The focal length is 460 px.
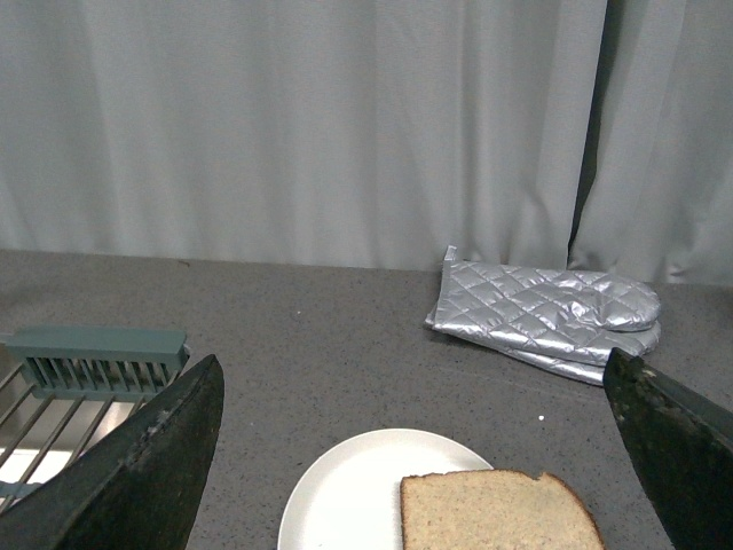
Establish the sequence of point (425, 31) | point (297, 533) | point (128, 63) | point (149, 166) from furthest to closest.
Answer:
point (149, 166), point (128, 63), point (425, 31), point (297, 533)

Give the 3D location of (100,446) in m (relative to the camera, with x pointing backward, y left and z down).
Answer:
(-0.070, 0.041, 0.026)

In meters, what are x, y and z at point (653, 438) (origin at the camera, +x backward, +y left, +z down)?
(-0.084, -0.053, 0.029)

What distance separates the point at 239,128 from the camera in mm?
568

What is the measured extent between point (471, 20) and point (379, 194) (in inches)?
8.77

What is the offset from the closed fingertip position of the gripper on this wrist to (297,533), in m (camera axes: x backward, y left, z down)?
(-0.236, 0.062, 0.169)

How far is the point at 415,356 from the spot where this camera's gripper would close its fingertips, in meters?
0.41

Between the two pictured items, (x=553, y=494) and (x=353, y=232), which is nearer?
(x=553, y=494)

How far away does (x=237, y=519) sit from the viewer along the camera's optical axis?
0.35m

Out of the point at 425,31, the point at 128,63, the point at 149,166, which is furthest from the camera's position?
the point at 149,166

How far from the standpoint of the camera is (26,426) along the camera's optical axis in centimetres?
44.2

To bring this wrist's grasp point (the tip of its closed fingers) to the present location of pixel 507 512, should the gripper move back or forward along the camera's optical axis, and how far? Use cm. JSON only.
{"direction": "forward", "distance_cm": 23.1}

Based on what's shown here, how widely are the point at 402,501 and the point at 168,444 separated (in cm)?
32.0

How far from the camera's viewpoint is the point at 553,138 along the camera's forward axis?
536 mm

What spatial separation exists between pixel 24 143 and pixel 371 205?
1.526ft

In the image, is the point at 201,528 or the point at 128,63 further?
the point at 128,63

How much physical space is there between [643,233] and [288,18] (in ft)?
1.75

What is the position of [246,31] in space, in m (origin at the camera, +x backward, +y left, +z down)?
(-0.511, 0.134, -0.282)

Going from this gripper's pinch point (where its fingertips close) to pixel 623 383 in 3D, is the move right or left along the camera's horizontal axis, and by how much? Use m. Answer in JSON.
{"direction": "right", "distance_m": 0.042}

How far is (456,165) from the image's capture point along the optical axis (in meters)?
0.58

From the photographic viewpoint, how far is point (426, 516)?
0.34m

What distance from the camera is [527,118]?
54.0cm

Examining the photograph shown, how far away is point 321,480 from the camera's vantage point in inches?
14.54

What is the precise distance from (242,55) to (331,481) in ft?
1.52

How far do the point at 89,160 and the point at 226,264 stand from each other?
0.726ft

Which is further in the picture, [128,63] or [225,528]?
[128,63]

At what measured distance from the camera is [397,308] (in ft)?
1.90
